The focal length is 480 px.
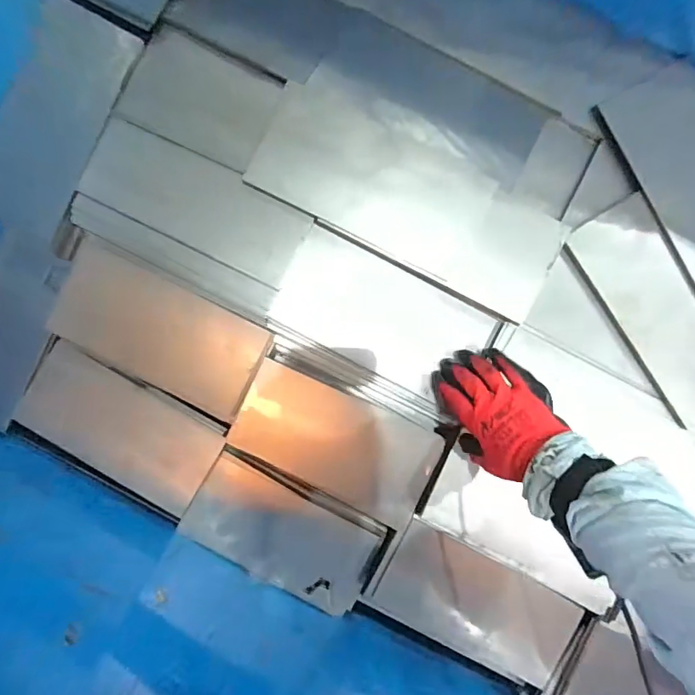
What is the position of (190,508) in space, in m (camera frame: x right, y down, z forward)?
(-0.215, 0.219, 0.655)

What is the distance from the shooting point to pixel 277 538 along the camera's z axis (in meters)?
0.673

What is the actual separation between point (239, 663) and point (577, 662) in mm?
445

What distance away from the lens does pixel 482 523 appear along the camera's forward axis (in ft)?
1.946

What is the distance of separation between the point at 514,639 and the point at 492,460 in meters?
0.348

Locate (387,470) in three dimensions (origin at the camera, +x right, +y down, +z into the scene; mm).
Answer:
(53, 161, 629)

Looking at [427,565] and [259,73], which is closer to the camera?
[259,73]

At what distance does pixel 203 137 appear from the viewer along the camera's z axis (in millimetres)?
541

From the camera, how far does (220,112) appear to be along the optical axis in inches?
21.07

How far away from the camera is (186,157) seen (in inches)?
21.43

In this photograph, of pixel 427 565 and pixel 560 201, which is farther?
pixel 427 565

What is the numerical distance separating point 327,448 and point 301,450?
0.034 meters

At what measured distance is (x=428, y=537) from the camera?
2.106ft

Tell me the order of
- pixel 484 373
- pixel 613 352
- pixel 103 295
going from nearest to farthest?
1. pixel 484 373
2. pixel 613 352
3. pixel 103 295

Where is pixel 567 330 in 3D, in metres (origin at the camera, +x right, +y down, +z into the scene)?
(0.252, -0.020, 0.549)

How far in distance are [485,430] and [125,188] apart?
1.566ft

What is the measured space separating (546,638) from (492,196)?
0.577 meters

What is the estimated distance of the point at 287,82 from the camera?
525mm

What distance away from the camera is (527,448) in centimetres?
44.3

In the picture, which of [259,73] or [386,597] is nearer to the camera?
[259,73]

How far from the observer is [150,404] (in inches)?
25.88

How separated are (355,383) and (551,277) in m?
0.265

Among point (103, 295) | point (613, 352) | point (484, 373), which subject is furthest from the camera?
point (103, 295)
